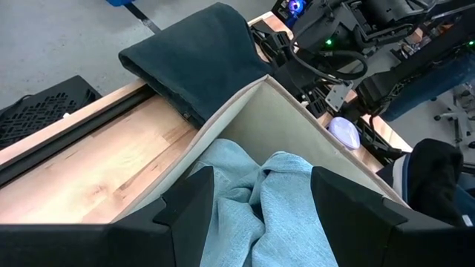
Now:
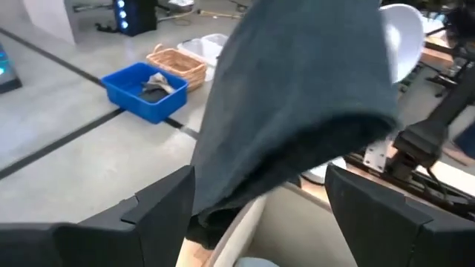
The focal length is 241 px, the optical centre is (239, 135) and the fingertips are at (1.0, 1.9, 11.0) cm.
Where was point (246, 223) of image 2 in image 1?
[229, 113]
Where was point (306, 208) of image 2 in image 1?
[285, 109]
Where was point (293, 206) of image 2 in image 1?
[273, 106]
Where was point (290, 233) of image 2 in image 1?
[262, 128]
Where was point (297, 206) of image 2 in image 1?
[277, 107]
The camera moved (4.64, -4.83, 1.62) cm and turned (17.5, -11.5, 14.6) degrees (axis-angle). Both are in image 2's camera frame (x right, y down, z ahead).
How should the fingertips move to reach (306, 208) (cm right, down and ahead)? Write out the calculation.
In image 1: (285, 109)
Lens distortion: small
Without the rotation = (285, 109) rotated by (-17.5, 11.5, -14.6) degrees = (339, 165)
Disparity in y = 165 - 208 = -43 px
Pixels from centre = 165 - 135 = 30 px
Depth = (focal length * move down - pixels from centre * move ahead) / disparity = (241 * (-4.83) - 30 * 1.62) / (-43) = (-1164.03 - 48.6) / (-43) = -1212.63 / (-43) = 28.2 cm
Right of the camera = (x - centre x) * depth / focal length = (306 - 239) * 28.2 / 241 = 7.8 cm
Down from the camera = (y - centre y) * depth / focal length = (208 - 135) * 28.2 / 241 = 8.5 cm
Offset = (right, down, depth) - fingertips = (7.8, 8.5, 28.2) - (1.0, 1.9, 11.0) = (6.8, 6.6, 17.2) cm
Between the fingers? no
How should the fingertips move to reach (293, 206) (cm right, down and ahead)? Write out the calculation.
In image 1: (273, 106)
Lens distortion: small
Without the rotation = (273, 106) rotated by (-17.5, 11.5, -14.6) degrees = (325, 165)
Disparity in y = 165 - 206 = -41 px
Pixels from centre = 165 - 135 = 30 px
Depth = (focal length * move down - pixels from centre * move ahead) / disparity = (241 * (-4.83) - 30 * 1.62) / (-41) = (-1164.03 - 48.6) / (-41) = -1212.63 / (-41) = 29.6 cm
Right of the camera = (x - centre x) * depth / focal length = (293 - 239) * 29.6 / 241 = 6.6 cm
Down from the camera = (y - centre y) * depth / focal length = (206 - 135) * 29.6 / 241 = 8.7 cm
Offset = (right, down, depth) - fingertips = (6.6, 8.7, 29.6) - (1.0, 1.9, 11.0) = (5.6, 6.8, 18.6) cm
Between the fingers? no
